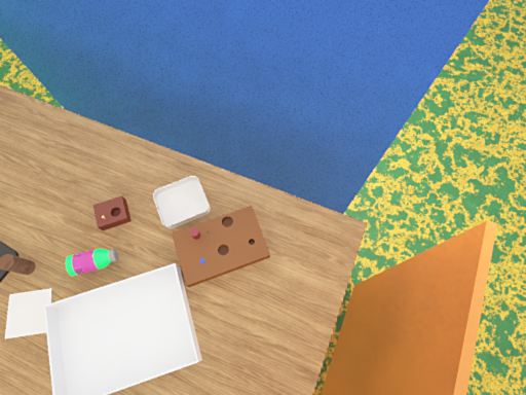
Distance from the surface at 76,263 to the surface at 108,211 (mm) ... 147 mm
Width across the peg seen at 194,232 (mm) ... 21 mm
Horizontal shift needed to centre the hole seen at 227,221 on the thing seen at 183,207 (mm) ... 139 mm
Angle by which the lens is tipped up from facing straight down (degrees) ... 21°
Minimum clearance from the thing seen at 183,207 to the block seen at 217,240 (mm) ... 22 mm
